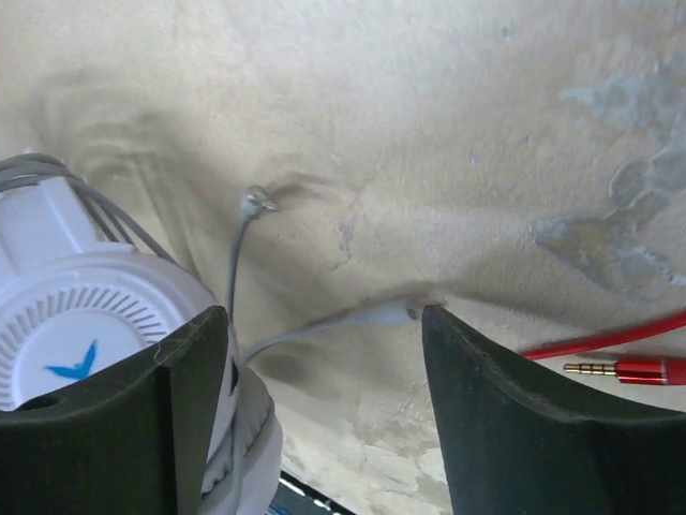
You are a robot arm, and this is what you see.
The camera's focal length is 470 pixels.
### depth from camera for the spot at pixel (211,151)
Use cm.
Looks like 18.9 centimetres.

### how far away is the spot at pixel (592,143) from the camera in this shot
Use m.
Depth: 0.108 metres.

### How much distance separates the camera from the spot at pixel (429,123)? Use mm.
Estimated at 129 millimetres.

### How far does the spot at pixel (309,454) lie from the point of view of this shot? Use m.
Roughly 0.307 metres.

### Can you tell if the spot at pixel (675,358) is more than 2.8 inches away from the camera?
yep

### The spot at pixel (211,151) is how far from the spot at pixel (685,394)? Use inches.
It comes to 7.1 inches.

